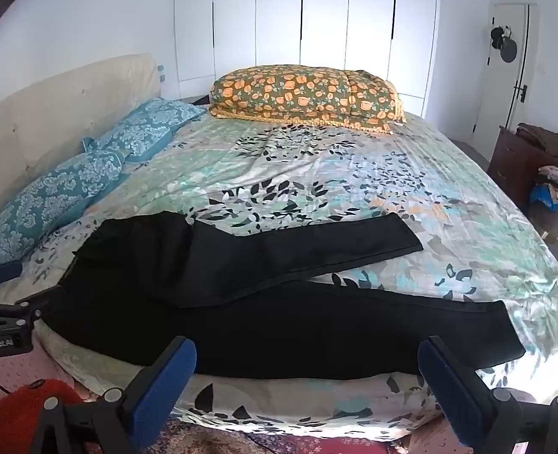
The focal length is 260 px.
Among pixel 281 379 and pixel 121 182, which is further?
pixel 121 182

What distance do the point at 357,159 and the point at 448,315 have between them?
0.636 m

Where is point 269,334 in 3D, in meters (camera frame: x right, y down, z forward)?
(-0.016, 0.153, 0.353)

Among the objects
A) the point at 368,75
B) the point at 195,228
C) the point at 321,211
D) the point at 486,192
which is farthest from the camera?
the point at 368,75

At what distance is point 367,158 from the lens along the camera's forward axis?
2.852ft

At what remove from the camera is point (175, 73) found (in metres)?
2.160

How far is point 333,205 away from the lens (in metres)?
0.643

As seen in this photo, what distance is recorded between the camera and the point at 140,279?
1.424 feet

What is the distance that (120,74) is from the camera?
1152mm

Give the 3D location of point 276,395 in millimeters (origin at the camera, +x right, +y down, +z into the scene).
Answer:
(-8, 214, 286)

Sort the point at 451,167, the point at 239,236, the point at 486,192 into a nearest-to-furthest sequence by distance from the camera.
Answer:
1. the point at 239,236
2. the point at 486,192
3. the point at 451,167

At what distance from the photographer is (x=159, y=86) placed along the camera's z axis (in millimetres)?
1596

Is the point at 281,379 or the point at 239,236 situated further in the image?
the point at 239,236

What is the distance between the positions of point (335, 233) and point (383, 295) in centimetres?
18.7

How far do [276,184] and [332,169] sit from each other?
0.193 m

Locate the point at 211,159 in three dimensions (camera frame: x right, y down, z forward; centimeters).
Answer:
(-25.3, -25.2, 92.8)

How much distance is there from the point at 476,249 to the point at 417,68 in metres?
2.232

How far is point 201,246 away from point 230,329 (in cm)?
16.6

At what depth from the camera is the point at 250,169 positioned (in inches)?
32.28

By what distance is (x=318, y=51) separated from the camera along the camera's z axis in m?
1.949

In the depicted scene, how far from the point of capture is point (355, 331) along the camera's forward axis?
343 millimetres

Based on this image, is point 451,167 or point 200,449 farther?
point 451,167

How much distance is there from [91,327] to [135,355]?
0.125 m
